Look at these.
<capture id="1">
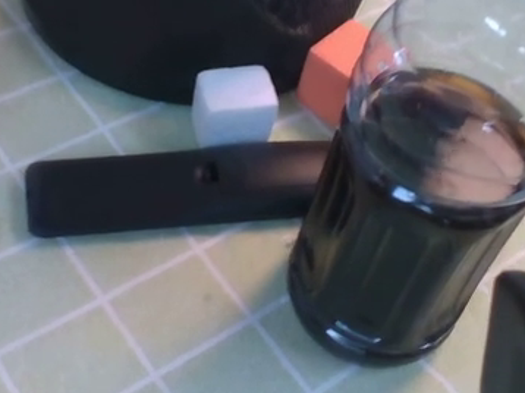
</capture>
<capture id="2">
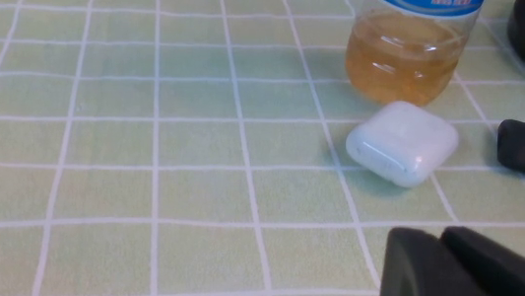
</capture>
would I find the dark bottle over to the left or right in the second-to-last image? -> Right.
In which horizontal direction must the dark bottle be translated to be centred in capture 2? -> Left.
